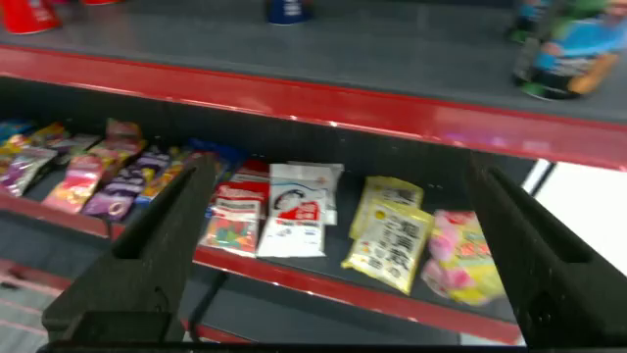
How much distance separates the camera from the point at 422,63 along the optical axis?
355 millimetres

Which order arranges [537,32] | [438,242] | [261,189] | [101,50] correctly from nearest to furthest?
[537,32] < [101,50] < [438,242] < [261,189]

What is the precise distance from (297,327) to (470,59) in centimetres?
85.0

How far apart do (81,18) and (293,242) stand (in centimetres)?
52.5

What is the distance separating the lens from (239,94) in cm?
35.1

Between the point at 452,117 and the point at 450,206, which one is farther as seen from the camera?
the point at 450,206

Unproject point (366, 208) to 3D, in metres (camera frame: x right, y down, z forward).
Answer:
(0.119, 0.070, 0.723)

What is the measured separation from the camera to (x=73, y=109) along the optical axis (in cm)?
96.7

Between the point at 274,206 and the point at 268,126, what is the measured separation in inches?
8.31

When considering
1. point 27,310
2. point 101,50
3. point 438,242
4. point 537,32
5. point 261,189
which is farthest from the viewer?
point 27,310

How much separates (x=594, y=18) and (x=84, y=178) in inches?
38.03

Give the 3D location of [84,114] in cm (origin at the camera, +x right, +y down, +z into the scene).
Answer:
(-69.1, -19.0, 96.8)

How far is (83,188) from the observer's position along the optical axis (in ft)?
2.573

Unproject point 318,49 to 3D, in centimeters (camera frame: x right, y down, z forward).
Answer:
(0.6, -15.3, 38.6)

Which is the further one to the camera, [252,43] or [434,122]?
[252,43]

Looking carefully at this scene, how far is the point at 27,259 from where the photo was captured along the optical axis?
1117 millimetres

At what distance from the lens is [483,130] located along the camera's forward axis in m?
0.300

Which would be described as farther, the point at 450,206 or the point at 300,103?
the point at 450,206

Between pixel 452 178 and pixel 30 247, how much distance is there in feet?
4.622

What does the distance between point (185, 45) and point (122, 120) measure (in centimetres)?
66.5

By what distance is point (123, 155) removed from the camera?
0.869 m

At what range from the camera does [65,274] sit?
1078mm

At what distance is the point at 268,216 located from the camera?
0.703 m
